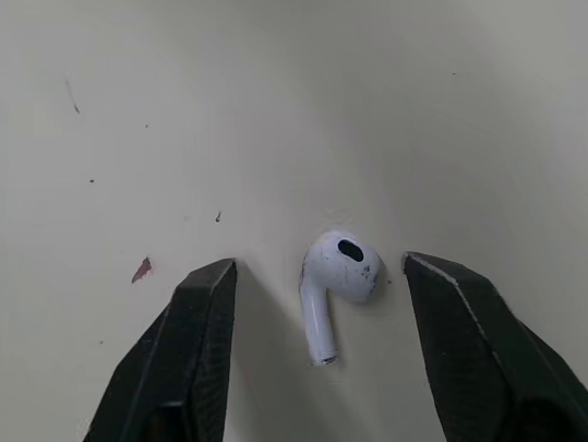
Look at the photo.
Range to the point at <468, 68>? 11.5 cm
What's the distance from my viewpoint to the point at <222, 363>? 7.7 cm
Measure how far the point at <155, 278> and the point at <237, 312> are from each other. 2.2 cm
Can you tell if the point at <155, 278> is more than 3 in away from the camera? yes
